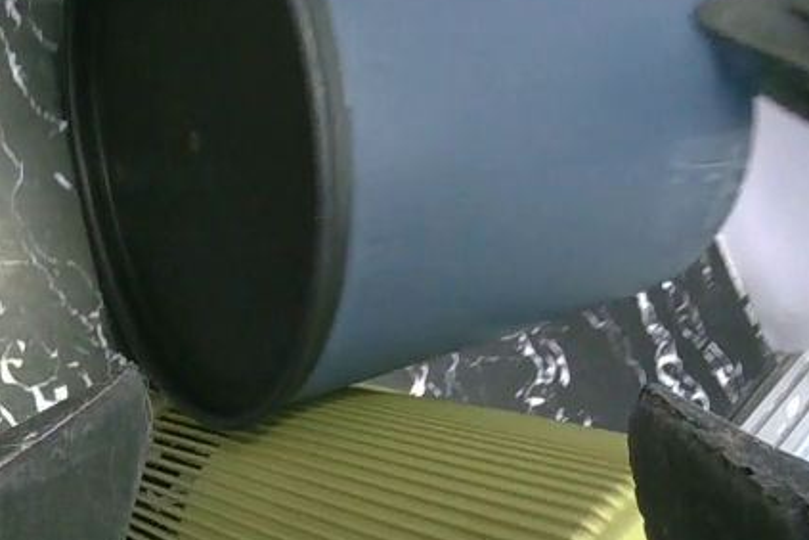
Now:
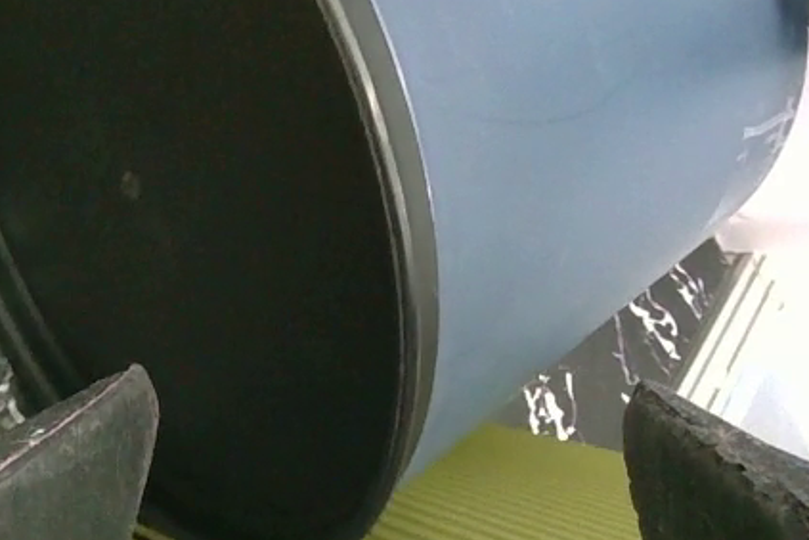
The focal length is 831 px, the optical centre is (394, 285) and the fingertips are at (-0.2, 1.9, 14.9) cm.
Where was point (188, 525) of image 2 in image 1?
[199, 404]
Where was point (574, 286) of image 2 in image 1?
[497, 256]
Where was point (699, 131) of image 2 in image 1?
[633, 160]
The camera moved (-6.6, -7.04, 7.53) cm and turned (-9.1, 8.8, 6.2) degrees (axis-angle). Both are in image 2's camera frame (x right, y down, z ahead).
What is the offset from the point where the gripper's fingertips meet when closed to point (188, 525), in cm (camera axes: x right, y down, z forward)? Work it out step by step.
Same point in image 1: (199, 404)
Lens distortion: small
Without the rotation = (199, 404) rotated by (9.1, -8.8, -6.2) degrees = (69, 302)
Parallax in y = 302 - 525 = -223 px
Pixels from centre = 302 - 285 = 17 px
Depth = (focal length · move down - pixels from centre · move ahead) / parallax = (831 · (-7.04) - 17 · 7.53) / (-223) = (-5850.24 - 128.01) / (-223) = -5978.25 / (-223) = 26.8 cm
Right of the camera = (x - centre x) · depth / focal length = (188 - 394) · 26.8 / 831 = -6.6 cm
Down from the camera = (y - centre y) · depth / focal length = (525 - 285) · 26.8 / 831 = 7.7 cm
From the fingertips = (right, down, depth) - fingertips = (-6.6, 7.7, 26.8) - (-0.2, 1.9, 14.9) = (-6.4, 5.8, 11.9) cm
If I closed now, would that point be between the fingertips? no
